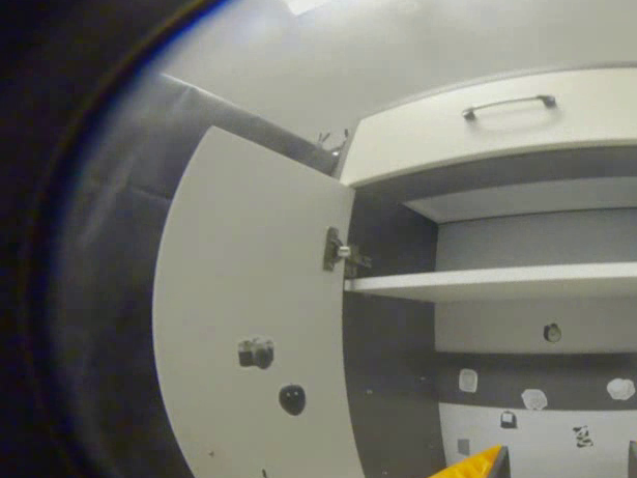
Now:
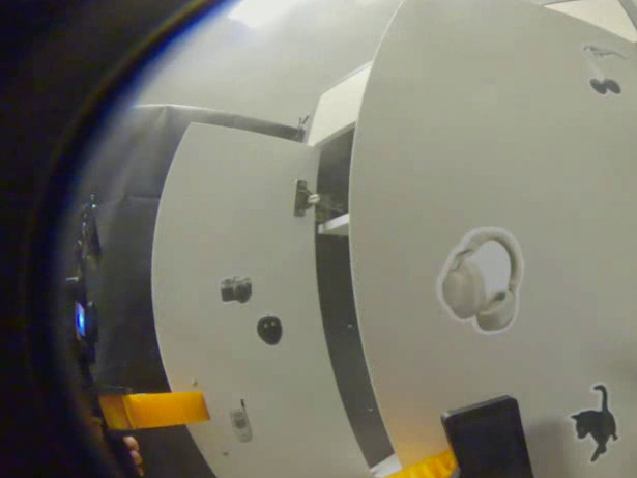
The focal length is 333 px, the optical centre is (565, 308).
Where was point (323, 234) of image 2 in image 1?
[351, 292]
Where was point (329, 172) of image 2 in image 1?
[363, 219]
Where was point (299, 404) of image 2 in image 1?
[320, 477]
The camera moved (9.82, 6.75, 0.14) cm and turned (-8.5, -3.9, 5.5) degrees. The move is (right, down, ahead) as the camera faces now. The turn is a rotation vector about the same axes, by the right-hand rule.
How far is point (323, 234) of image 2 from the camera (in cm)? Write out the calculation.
In image 1: (351, 292)
Lens distortion: too large to triangulate
Depth ≈ 39.1 cm
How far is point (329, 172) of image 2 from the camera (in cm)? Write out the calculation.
In image 1: (363, 219)
Lens distortion: too large to triangulate
Depth ≈ 38.5 cm
